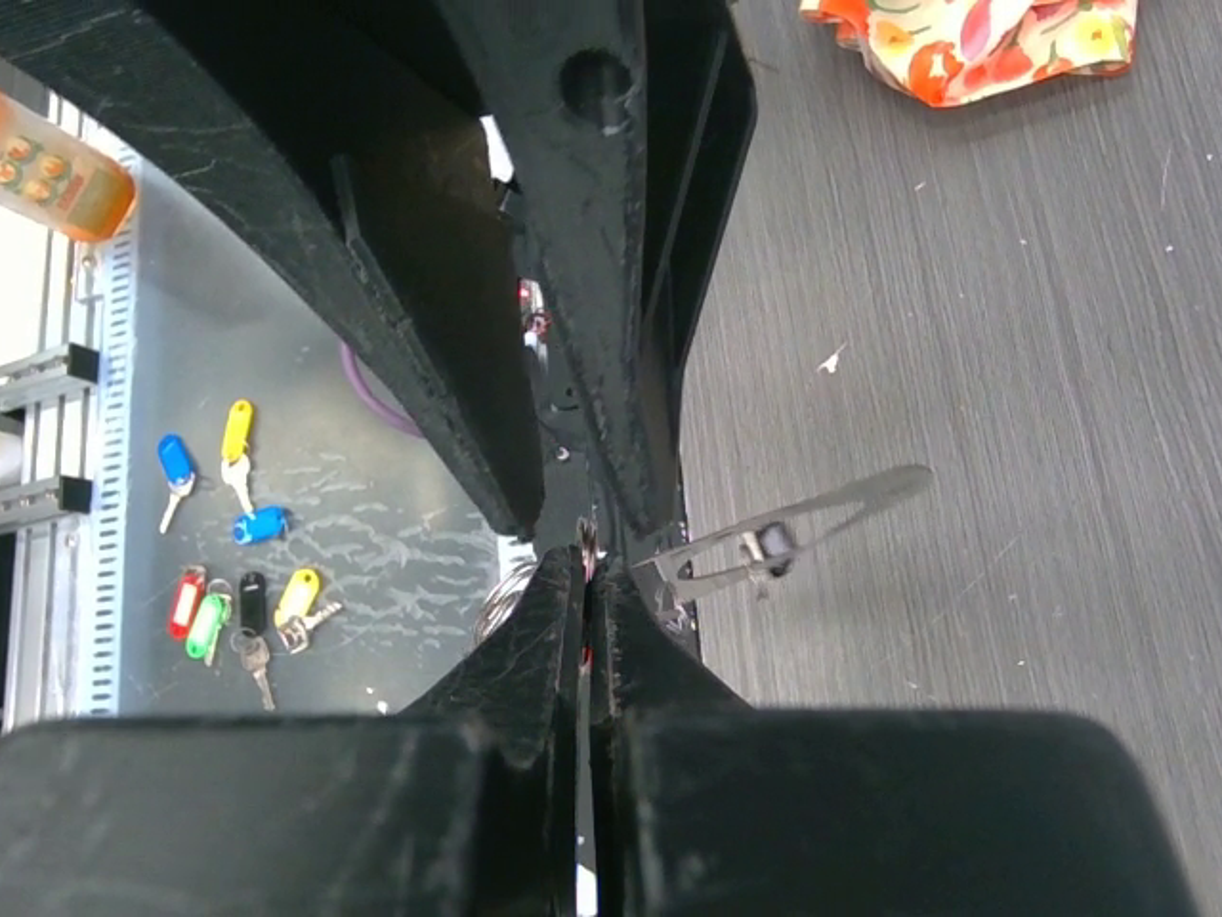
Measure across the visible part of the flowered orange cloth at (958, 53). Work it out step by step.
Real span ≈ 14.4 cm
Edges: (862, 53), (1131, 53)
Span in the image = 1131 - 862 = 269 px
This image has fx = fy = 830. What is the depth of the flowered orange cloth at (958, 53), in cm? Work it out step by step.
Distance = focal length * real span / span in the image = 830 * 14.4 / 269 = 44.4 cm
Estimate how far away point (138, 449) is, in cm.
67.6
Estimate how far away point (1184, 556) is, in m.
0.419
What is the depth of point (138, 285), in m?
0.712
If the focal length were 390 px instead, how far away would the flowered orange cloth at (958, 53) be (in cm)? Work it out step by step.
Distance = focal length * real span / span in the image = 390 * 14.4 / 269 = 20.9 cm
